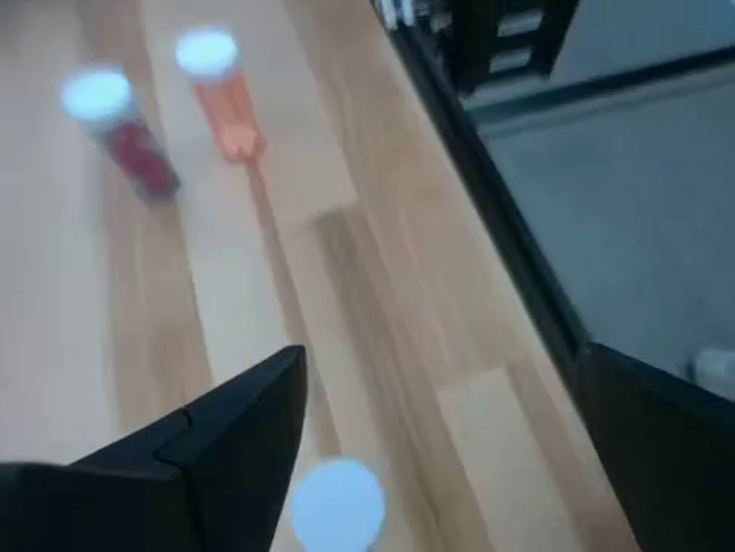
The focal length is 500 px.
Query: Lining up with the orange bottle at pixel column 209, row 59 — what's the left/right and up/down move for the gripper?
A: left 3.6 in; up 2.9 in B: left 3.6 in; down 2.9 in C: right 3.6 in; down 2.9 in D: right 3.6 in; up 2.9 in
Result: A
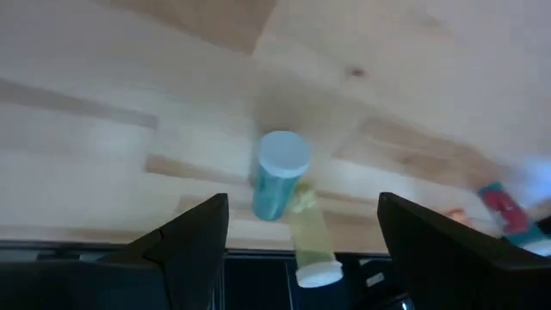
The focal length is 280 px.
Query: Lining up with the yellowish bottle at pixel column 320, row 271 — what's the left/right and up/down move for the gripper?
A: right 0.6 in; down 2.4 in B: right 0.6 in; up 2.4 in
Result: A
